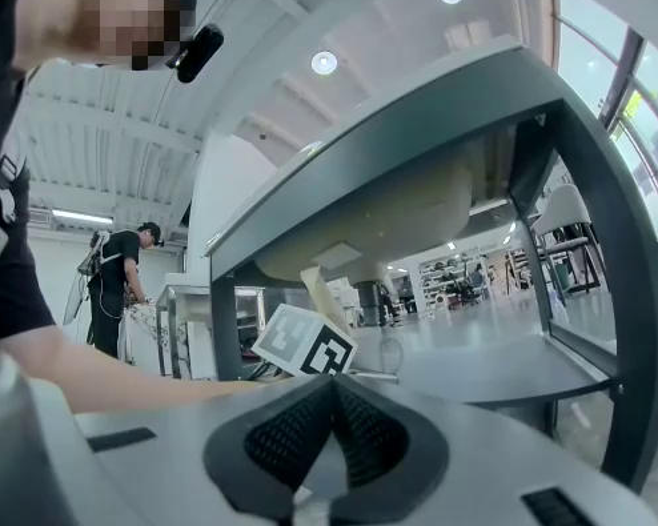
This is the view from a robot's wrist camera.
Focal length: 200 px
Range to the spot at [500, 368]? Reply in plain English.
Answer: In camera coordinates, the spot at [500, 368] has a depth of 228 mm.
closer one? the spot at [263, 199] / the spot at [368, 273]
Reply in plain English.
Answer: Of the two, the spot at [263, 199] and the spot at [368, 273], the one nearest the camera is the spot at [263, 199].
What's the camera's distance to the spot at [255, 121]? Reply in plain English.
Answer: The camera sees the spot at [255, 121] at a depth of 5098 mm.
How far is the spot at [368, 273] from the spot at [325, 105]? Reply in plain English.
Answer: The segment joining the spot at [368, 273] and the spot at [325, 105] has a length of 6421 mm.
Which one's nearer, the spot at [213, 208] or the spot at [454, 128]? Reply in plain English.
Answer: Of the two, the spot at [213, 208] and the spot at [454, 128], the one nearest the camera is the spot at [454, 128].
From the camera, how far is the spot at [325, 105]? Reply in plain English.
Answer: From the lens, the spot at [325, 105] is about 4960 mm away.
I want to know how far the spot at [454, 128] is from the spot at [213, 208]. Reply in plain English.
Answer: The spot at [213, 208] lies at a distance from the spot at [454, 128] of about 1875 mm.
